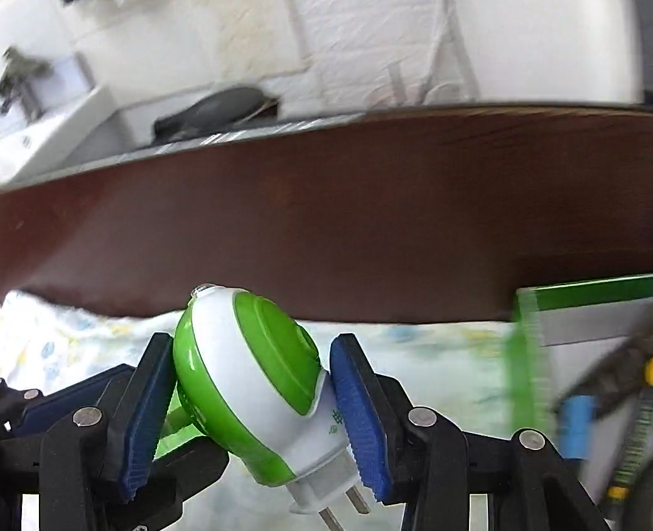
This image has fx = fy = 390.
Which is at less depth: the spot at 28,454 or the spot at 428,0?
The spot at 28,454.
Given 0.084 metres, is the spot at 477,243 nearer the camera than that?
No.
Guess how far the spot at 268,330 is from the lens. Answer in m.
0.105 metres.
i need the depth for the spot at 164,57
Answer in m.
0.627 metres.
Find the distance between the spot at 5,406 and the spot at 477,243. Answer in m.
0.236 metres.
